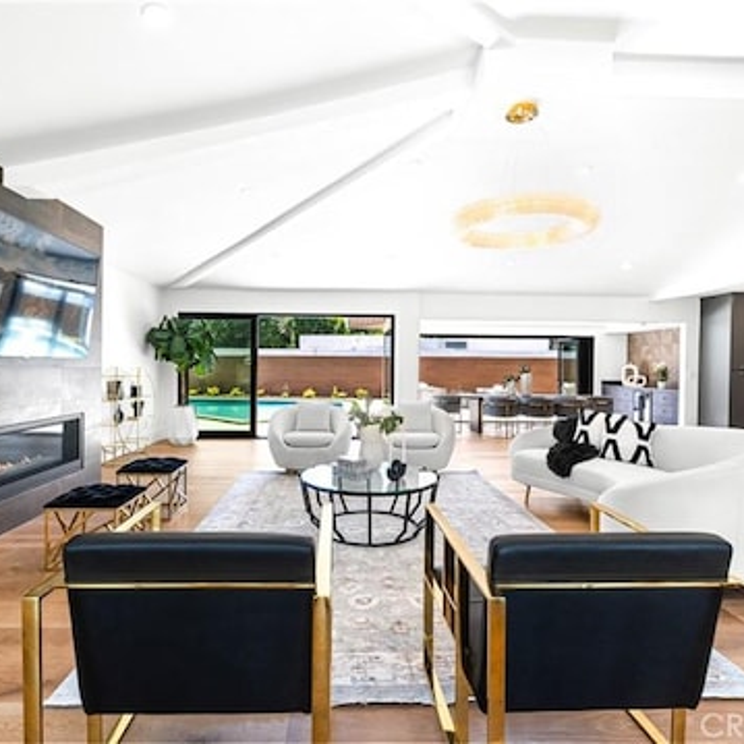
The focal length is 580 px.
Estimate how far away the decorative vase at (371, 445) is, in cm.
454.7
